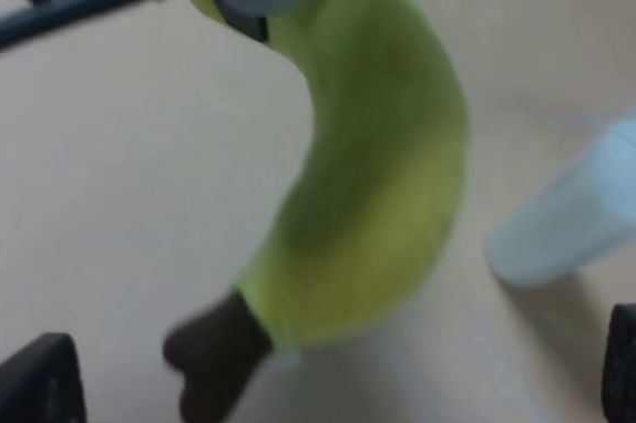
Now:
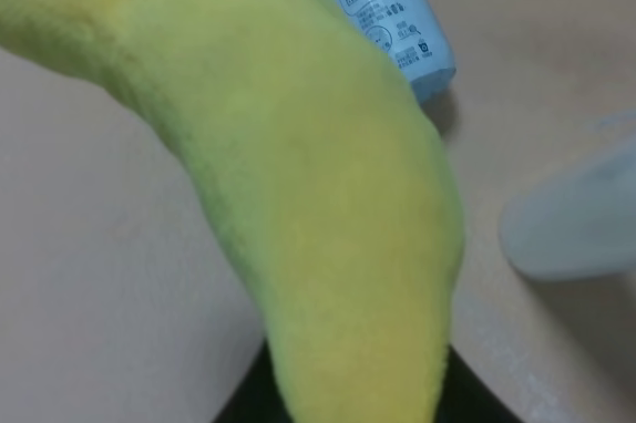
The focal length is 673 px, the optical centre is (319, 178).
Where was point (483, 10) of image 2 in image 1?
[489, 77]
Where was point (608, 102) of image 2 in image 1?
[581, 157]
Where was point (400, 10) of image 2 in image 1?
hidden
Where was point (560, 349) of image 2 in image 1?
[528, 343]
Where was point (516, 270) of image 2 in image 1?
[498, 279]
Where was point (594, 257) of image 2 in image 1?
[557, 252]
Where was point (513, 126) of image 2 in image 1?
[505, 166]
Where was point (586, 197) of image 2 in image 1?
[554, 202]
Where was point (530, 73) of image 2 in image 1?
[521, 128]
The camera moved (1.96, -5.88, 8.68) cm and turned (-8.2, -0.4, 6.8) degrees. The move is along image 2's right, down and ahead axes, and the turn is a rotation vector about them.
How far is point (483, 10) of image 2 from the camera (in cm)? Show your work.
Match in image 1: (489, 77)
Lens distortion: small
Without the rotation = (489, 77) rotated by (8.2, 0.4, -6.8) degrees = (481, -45)
Parallax in y = -45 - 10 = -55 px
Pixels from centre = -45 - 178 = -223 px
Depth = (focal length * move down - pixels from centre * move ahead) / parallax = (673 * (-5.88) - (-223) * 8.68) / (-55) = (-3957.24 - (-1935.64)) / (-55) = -2021.6 / (-55) = 36.8 cm
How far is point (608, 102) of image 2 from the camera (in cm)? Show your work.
Match in image 1: (581, 157)
Lens distortion: small
Without the rotation = (581, 157) rotated by (8.2, 0.4, -6.8) degrees = (581, 27)
Parallax in y = 27 - 102 = -75 px
Pixels from centre = 27 - 178 = -151 px
Depth = (focal length * move down - pixels from centre * move ahead) / parallax = (673 * (-5.88) - (-151) * 8.68) / (-75) = (-3957.24 - (-1310.68)) / (-75) = -2646.56 / (-75) = 35.3 cm
